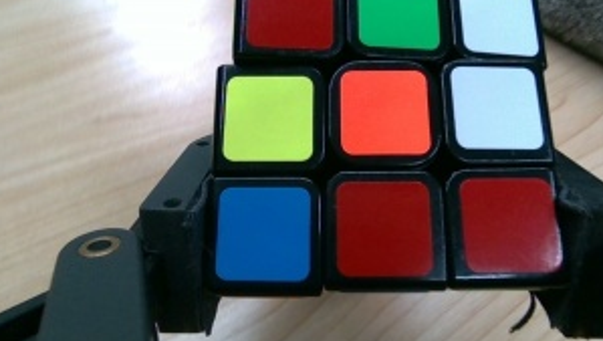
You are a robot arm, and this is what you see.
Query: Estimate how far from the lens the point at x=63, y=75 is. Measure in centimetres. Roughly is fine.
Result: 20
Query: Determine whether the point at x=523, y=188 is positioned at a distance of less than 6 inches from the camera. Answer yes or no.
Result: Yes.
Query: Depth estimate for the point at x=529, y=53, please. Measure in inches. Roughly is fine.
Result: 3
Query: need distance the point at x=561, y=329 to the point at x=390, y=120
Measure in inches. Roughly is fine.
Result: 2
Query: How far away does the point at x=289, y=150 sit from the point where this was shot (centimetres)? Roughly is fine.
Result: 8
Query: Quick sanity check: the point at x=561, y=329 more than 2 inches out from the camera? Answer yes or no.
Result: Yes.
